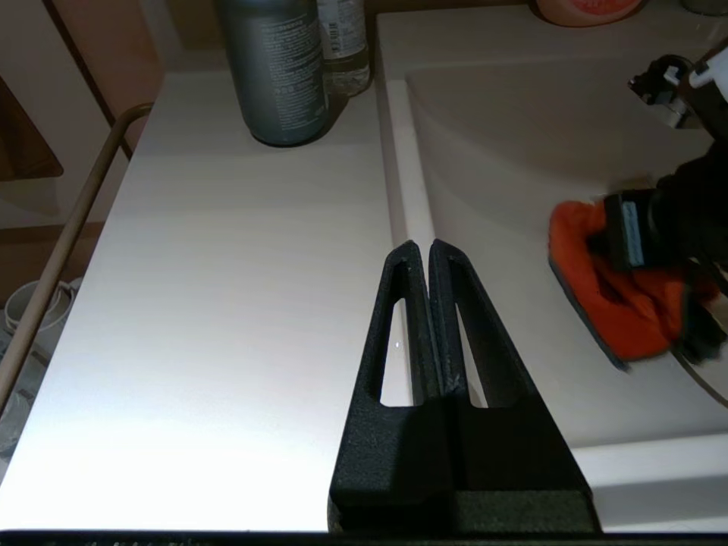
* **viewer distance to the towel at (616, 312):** 332 mm
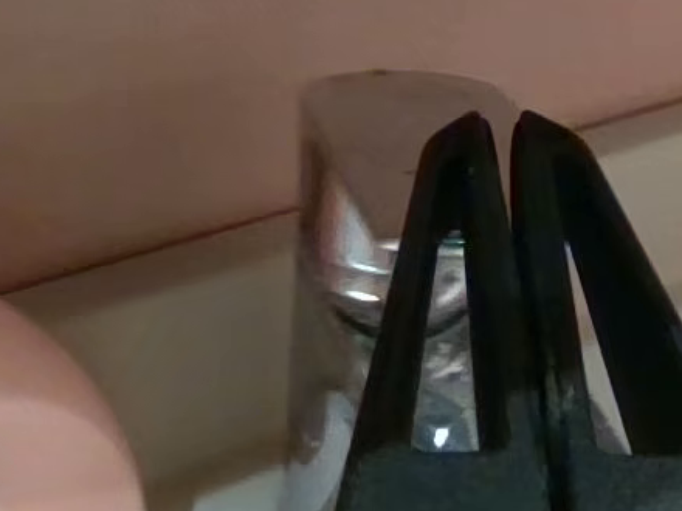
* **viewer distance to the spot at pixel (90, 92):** 227 mm
